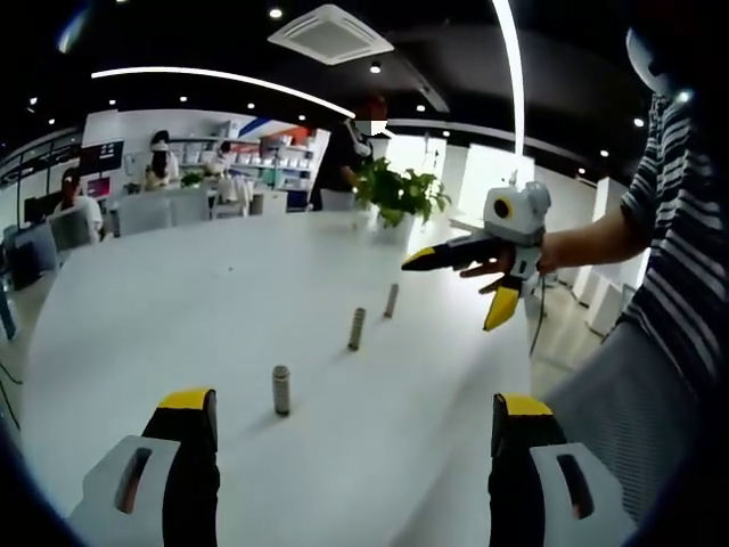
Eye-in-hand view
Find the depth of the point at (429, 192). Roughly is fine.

34in

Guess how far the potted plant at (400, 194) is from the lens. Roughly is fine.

34in

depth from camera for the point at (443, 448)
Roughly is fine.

7in

